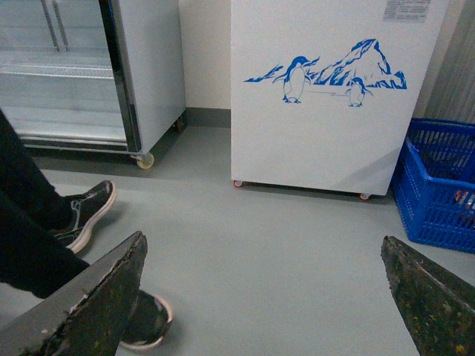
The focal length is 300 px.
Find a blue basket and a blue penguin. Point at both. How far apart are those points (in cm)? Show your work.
Blue basket: at (444, 211), depth ≈ 72.9 cm
Blue penguin: at (357, 92), depth ≈ 76.6 cm
Gap in the image plane ≈ 36.8 cm
Depth gap = 76.6 − 72.9 = 3.7 cm
Distance = √(gap in the image plane² + depth gap²) = √(36.8² + 3.7²) = 37.0 cm
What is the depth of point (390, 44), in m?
0.695
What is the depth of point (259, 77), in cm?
79.6
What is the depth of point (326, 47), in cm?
72.3
